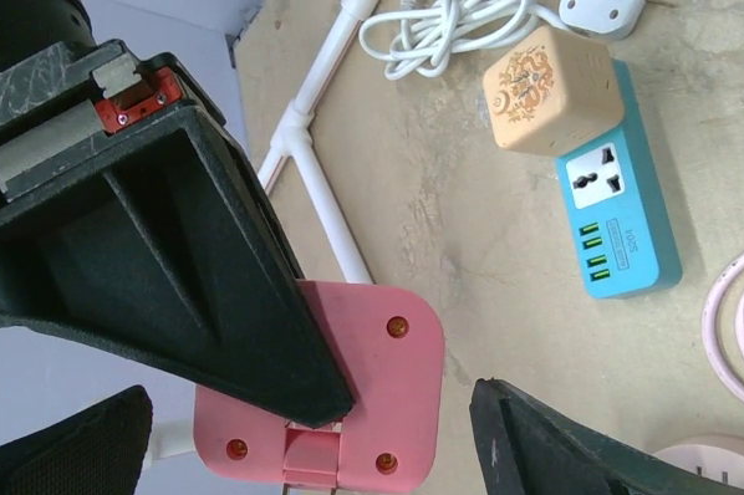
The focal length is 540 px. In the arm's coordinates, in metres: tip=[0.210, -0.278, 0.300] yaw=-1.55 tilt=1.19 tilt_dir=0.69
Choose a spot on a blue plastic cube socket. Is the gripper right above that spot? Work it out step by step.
Blue plastic cube socket: pixel (620, 226)
Spot straight below the gripper: (319, 390)
Gap right in the image: about -0.056 m, after correcting for the viewing angle (in raw pixels, the point is right of the landing spot)
Gap up in the image: about 0.069 m
Image right, in the arm's axes = (cos(yaw), sin(yaw)) = (cos(-1.55), sin(-1.55)) = (0.021, -1.000)
Image up, in the arm's axes = (-sin(yaw), cos(yaw)) = (1.000, 0.021)
Move = gap right * image right + gap up * image up = -0.056 * (0.021, -1.000) + 0.069 * (1.000, 0.021) = (0.068, 0.057) m
New position = tip + move = (0.210, -0.278) + (0.068, 0.057) = (0.278, -0.221) m
Length of the move = sqrt(0.068^2 + 0.057^2) = 0.089 m
Lined up (within 0.02 m)? 0.089 >= 0.02, so no
